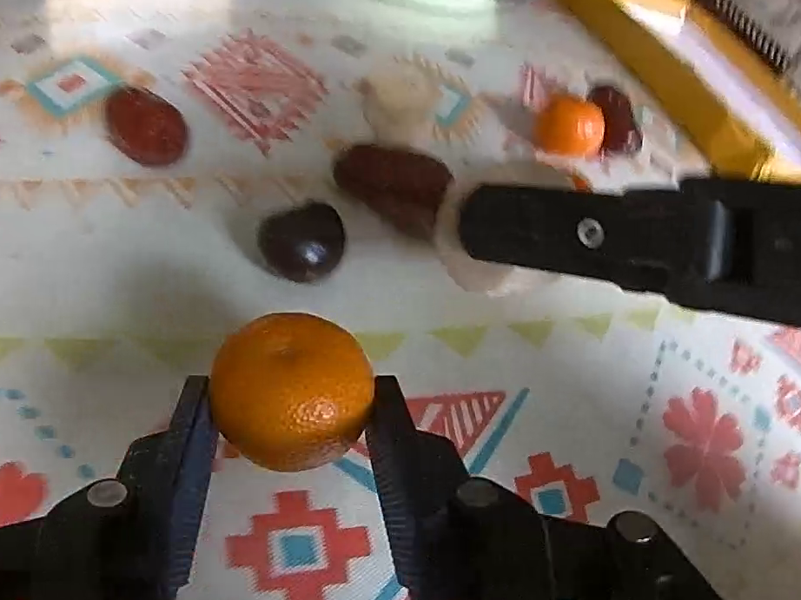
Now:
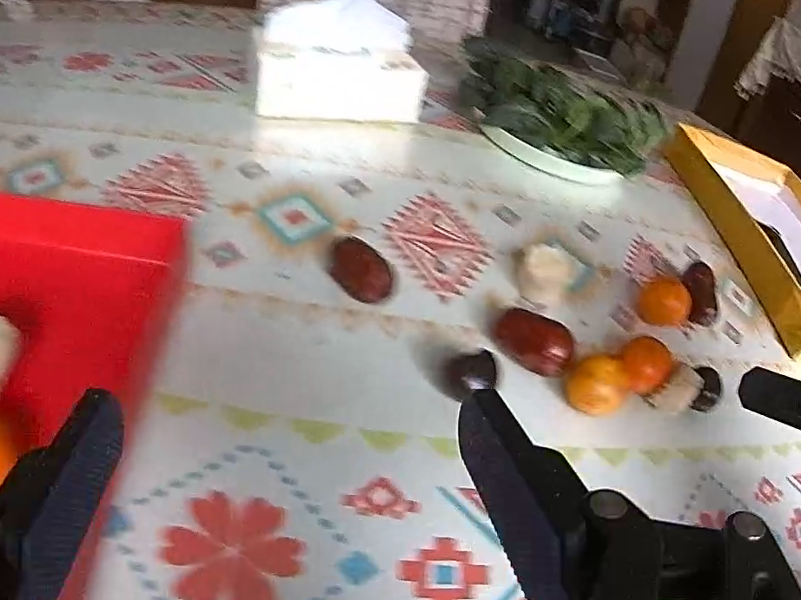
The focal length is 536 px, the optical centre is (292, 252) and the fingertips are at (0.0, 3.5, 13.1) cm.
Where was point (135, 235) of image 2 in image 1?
out of view
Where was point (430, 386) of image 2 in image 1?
[244, 262]
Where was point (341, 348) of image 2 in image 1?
[117, 231]
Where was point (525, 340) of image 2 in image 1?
[382, 185]
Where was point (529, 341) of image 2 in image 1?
[387, 186]
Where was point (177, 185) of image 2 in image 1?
out of view
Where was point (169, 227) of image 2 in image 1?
out of view
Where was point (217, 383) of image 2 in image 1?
out of view
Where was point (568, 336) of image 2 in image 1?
[443, 173]
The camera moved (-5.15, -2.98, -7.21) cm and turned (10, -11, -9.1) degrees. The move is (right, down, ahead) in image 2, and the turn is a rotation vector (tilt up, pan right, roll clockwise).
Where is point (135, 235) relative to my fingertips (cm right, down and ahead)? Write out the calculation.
Same point in image 1: out of view, so can't triangulate
Estimated depth: about 28.0 cm
Right of the camera: about -8.4 cm
Down from the camera: about -0.9 cm
Offset = (right, down, depth) - fingertips = (-8.4, -0.9, 28.0) - (0.0, 3.5, 13.1) = (-8.4, -4.4, 14.9) cm
Is that point where the fingertips would close? no
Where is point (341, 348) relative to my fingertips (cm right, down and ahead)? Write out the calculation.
Same point in image 1: (117, 231)
Lens distortion: small
Corrected for the turn = (117, 231) rotated by (-10, 11, 9.1) degrees = (223, 305)
Parallax in x = 223 - 341 = -118 px
Pixels from centre = 223 - 292 = -69 px
Depth = (focal length * move right - pixels from centre * move ahead) / parallax = (536 * (-5.15) - (-69) * (-7.21)) / (-118) = (-2760.4 - 497.49) / (-118) = -3257.89 / (-118) = 27.6 cm
Right of the camera = (x - centre x) * depth / focal length = (341 - 292) * 27.6 / 536 = 2.5 cm
Down from the camera = (y - centre y) * depth / focal length = (348 - 252) * 27.6 / 536 = 4.9 cm
Offset = (right, down, depth) - fingertips = (2.5, 4.9, 27.6) - (0.0, 3.5, 13.1) = (2.5, 1.4, 14.5) cm
Is that point where the fingertips would close? no
